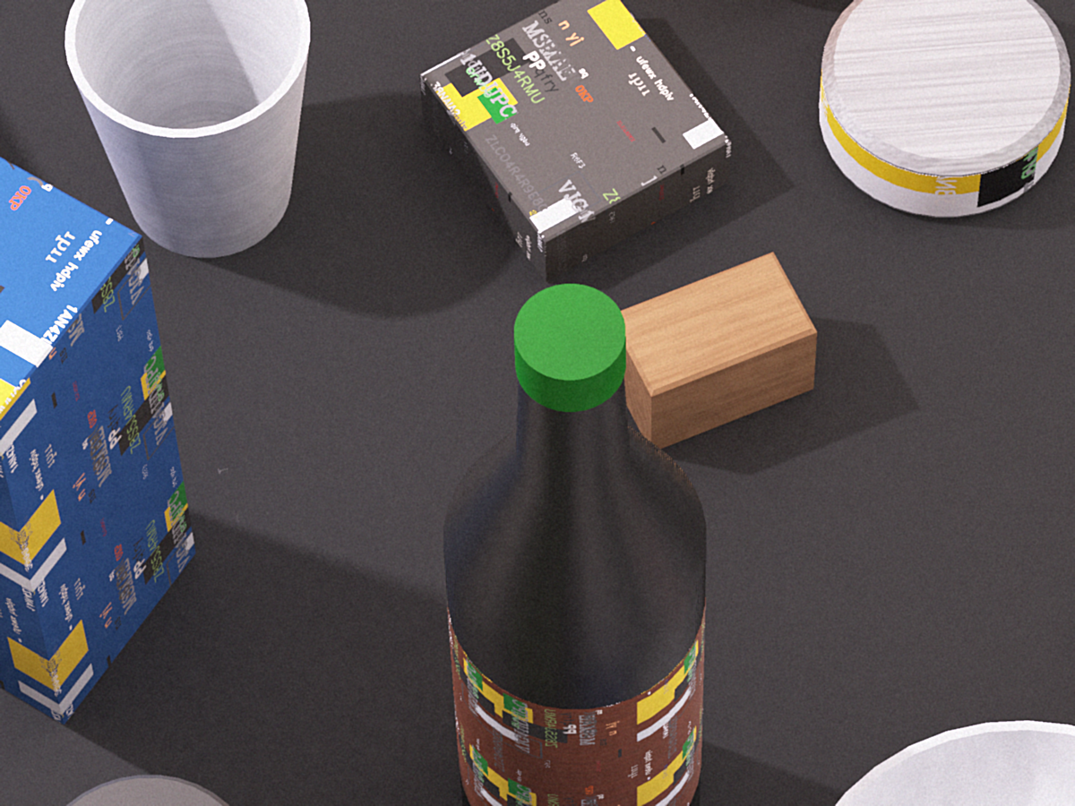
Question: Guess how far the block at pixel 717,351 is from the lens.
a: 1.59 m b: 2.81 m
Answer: a

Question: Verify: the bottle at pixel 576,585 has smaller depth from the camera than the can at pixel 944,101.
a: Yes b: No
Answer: a

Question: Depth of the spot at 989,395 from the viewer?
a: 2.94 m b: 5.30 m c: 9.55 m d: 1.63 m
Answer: d

